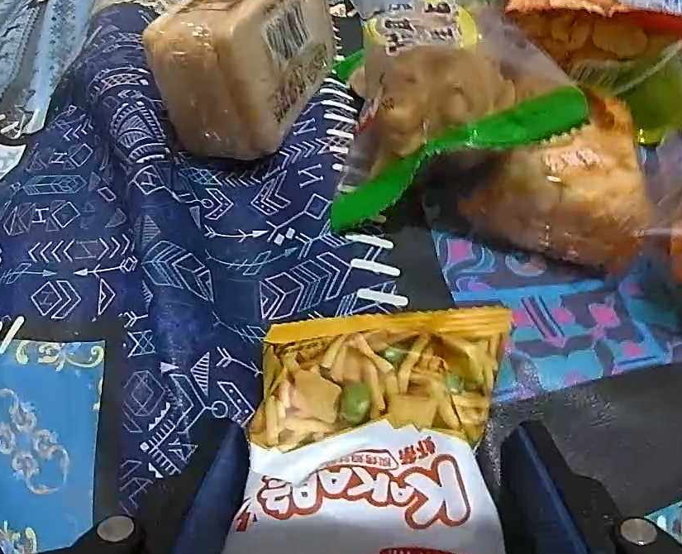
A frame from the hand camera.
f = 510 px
(1) What's the distance from my viewpoint to the spot at pixel (481, 13)? Roughly is fine. Don't use digits.
Solution: Six inches.
(2) From the camera's viewpoint, is the spot at pixel (283, 269) closer in than the spot at pixel (39, 64)? (Y/N)
Solution: Y.
(3) How far is the spot at pixel (624, 438) from where the picture was taken? Roughly is fine. Don't use digits.
Solution: Four inches.
